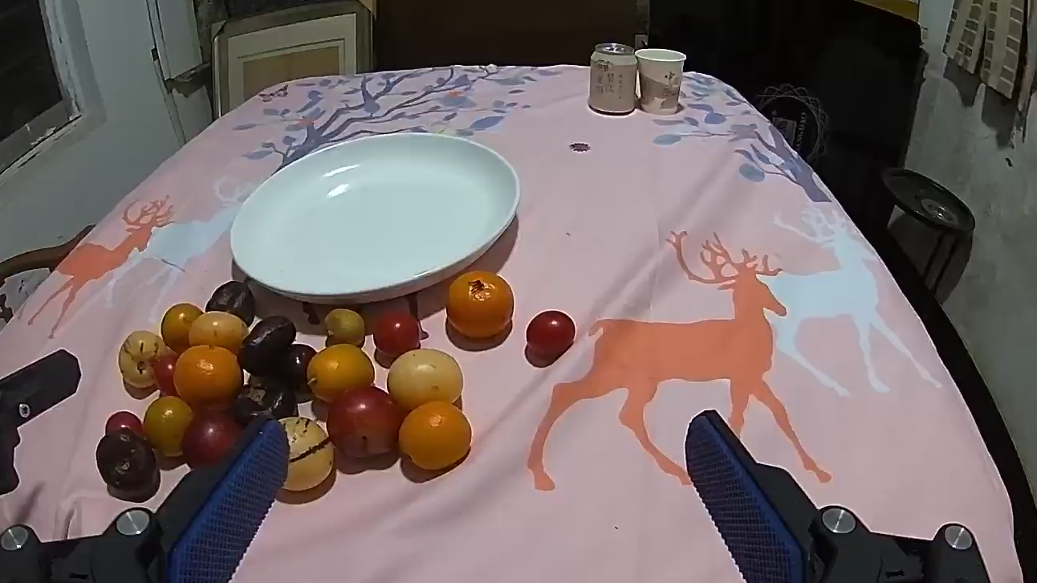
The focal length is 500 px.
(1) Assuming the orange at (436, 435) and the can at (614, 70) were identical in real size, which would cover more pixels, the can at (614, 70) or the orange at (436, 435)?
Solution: the orange
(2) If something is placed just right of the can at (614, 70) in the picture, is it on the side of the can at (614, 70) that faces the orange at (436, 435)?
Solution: no
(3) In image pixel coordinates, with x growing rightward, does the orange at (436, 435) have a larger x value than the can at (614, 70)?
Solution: no
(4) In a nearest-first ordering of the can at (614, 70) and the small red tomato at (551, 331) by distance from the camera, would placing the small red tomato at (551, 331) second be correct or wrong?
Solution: wrong
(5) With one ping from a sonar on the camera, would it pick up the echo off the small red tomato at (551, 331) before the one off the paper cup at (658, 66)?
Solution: yes
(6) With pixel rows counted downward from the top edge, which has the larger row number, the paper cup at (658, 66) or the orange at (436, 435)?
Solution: the orange
